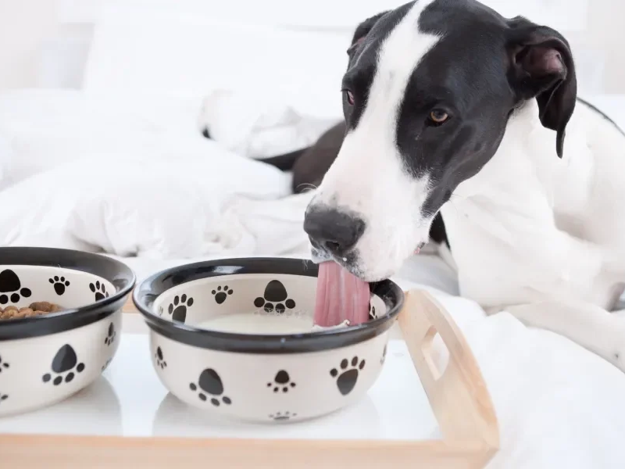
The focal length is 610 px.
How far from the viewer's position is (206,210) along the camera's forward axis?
1413 mm

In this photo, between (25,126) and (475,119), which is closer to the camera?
(475,119)

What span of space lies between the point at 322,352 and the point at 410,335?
290mm

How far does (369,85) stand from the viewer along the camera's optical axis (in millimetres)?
816

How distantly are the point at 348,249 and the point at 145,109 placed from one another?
176 centimetres

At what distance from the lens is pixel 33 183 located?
1333mm

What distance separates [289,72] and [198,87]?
0.40 meters

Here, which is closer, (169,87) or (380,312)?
(380,312)

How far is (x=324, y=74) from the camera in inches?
104

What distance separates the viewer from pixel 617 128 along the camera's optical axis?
124 centimetres

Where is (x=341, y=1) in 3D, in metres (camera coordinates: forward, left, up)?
(2.98, -0.14, 1.14)

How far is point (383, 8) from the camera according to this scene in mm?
2942

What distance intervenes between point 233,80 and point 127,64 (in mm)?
464

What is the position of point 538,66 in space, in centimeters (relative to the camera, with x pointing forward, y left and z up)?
(87, -33, 24)

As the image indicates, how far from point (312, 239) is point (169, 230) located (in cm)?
61

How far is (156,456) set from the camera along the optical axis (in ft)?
1.66

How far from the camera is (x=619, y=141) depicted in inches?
46.6

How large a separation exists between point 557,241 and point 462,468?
0.70 metres

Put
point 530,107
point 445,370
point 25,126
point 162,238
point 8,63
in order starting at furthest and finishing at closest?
point 8,63 > point 25,126 > point 162,238 > point 530,107 > point 445,370

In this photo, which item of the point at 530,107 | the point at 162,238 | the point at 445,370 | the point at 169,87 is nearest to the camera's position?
the point at 445,370

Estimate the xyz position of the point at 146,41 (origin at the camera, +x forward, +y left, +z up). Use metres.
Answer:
(2.70, 0.73, 0.84)

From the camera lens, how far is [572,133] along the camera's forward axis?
1.08 metres

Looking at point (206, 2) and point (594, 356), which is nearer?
point (594, 356)
